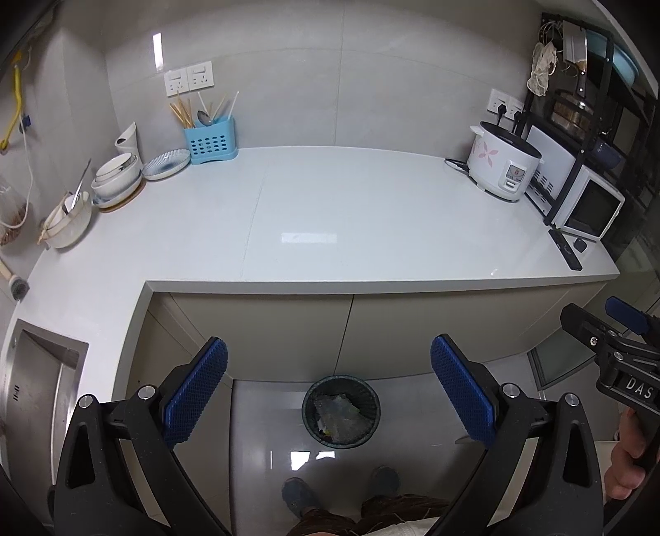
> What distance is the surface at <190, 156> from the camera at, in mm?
It's about 675 millimeters away.
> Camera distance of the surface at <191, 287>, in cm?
The depth is 42.6 centimeters.
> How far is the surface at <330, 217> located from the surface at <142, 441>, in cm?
It's about 52.1 centimeters.
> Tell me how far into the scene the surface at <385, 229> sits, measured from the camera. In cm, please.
It's roughly 52.0 centimeters from the lens.
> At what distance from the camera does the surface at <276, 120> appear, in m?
The surface at <276, 120> sits about 0.689 meters away.
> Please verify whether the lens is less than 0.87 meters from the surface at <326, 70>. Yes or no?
yes
